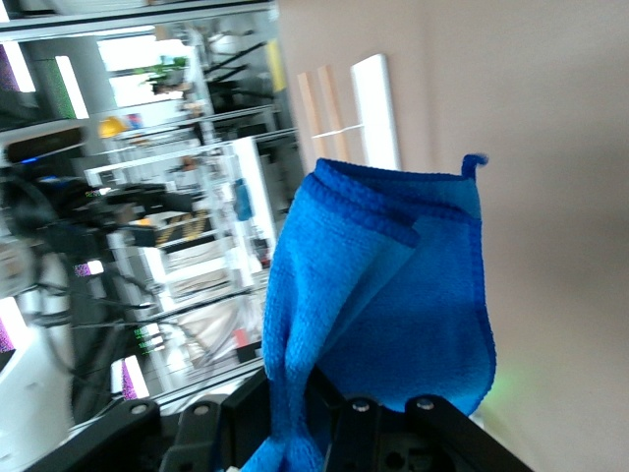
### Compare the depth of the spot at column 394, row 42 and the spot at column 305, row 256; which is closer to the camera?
spot at column 305, row 256

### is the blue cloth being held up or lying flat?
held up by the gripper

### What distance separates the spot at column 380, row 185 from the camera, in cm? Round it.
16

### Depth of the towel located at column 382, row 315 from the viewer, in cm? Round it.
17

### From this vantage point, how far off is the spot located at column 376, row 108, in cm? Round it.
73

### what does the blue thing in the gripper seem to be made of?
it looks like soft, fuzzy microfiber fabric.

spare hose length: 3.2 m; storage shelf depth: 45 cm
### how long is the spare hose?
3.2 m

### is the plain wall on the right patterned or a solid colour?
it's a solid beige-ish colour with no pattern.

